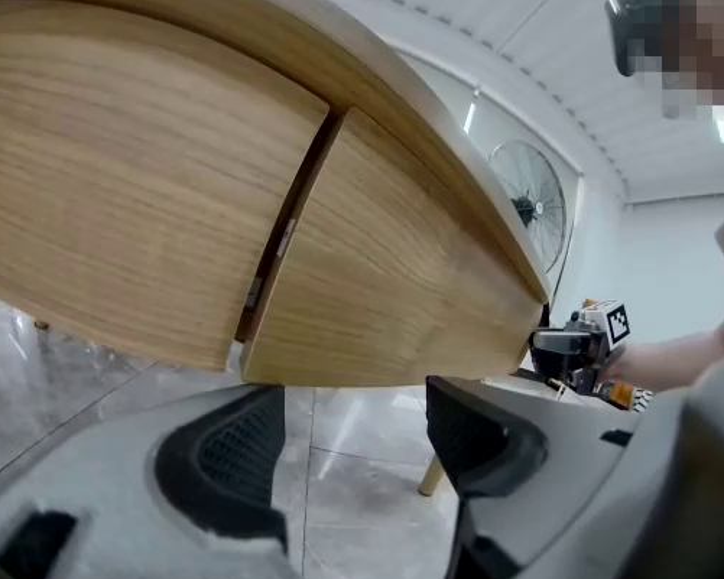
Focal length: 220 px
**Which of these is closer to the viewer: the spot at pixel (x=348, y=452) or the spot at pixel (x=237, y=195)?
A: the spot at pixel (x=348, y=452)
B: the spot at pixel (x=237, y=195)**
B

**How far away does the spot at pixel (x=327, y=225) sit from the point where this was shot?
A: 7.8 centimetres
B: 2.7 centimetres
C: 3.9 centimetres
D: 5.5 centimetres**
A

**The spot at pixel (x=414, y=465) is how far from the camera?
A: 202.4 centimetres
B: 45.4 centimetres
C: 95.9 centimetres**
B

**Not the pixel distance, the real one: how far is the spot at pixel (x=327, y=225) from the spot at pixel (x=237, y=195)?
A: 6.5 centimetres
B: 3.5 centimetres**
B

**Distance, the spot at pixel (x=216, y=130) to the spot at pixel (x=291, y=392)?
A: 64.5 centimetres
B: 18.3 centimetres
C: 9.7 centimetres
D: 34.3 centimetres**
A

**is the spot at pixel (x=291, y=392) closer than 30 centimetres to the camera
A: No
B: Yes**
A

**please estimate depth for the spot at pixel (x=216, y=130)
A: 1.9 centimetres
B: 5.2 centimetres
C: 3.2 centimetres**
B

